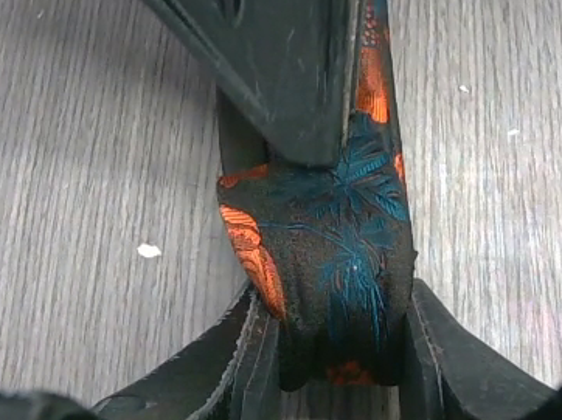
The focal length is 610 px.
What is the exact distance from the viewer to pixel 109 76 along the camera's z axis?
0.181m

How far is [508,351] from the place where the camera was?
145mm

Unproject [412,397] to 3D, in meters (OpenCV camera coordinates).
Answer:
(0.021, 0.031, 0.097)

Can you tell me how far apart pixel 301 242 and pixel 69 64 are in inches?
4.09

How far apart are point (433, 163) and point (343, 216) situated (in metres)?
0.051

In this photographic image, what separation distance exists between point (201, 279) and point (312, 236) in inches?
1.99

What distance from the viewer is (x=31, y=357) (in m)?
0.160

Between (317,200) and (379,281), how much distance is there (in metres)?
0.021

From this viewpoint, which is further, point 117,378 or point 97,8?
point 97,8

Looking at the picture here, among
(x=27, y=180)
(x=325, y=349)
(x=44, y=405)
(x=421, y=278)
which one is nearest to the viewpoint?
(x=44, y=405)

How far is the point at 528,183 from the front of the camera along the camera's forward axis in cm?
15.6

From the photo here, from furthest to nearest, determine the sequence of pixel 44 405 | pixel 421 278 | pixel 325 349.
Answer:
pixel 421 278, pixel 325 349, pixel 44 405

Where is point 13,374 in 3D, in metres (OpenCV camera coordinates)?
(-0.066, 0.041, 0.160)

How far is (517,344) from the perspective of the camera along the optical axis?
14.5 cm

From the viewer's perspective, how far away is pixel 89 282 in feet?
0.539

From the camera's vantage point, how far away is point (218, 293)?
0.521 ft

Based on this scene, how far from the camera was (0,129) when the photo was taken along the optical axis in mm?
181

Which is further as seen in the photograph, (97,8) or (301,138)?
(97,8)

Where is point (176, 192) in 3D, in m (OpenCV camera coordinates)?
(-0.027, -0.005, 0.168)

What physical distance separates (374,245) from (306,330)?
0.021m

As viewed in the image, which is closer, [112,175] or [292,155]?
[292,155]

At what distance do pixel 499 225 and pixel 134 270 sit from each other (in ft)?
0.314

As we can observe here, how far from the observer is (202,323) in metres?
0.157
